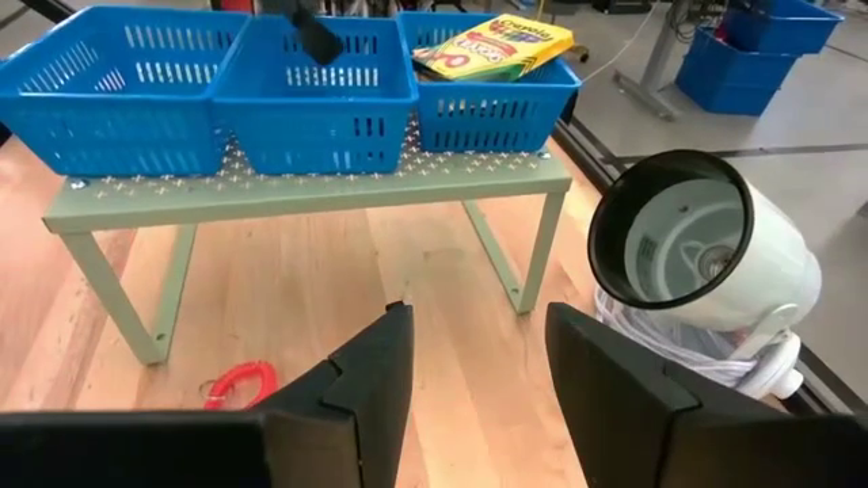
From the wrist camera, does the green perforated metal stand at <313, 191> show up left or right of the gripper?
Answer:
left
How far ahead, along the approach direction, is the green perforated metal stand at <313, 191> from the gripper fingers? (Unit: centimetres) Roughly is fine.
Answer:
17
